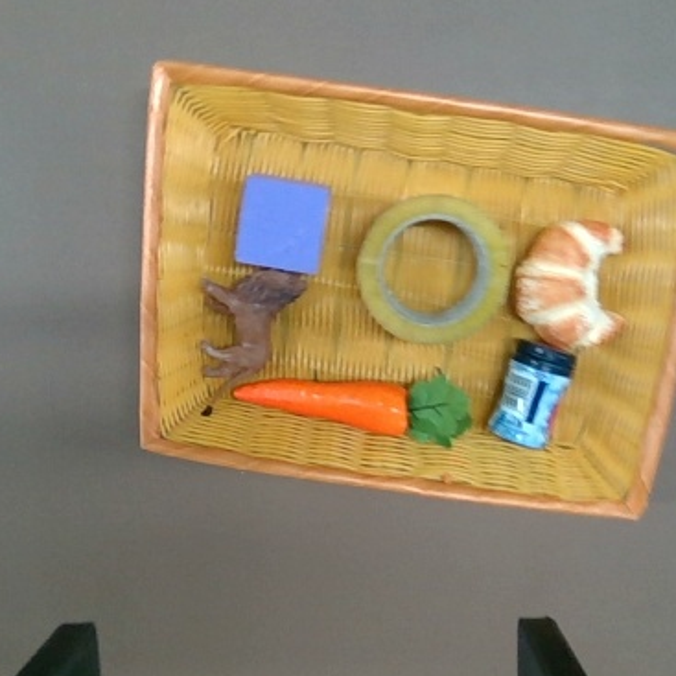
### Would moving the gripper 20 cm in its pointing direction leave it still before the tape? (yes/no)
yes

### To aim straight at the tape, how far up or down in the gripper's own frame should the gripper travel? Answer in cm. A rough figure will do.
up 5

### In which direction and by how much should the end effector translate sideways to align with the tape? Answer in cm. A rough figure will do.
right 9

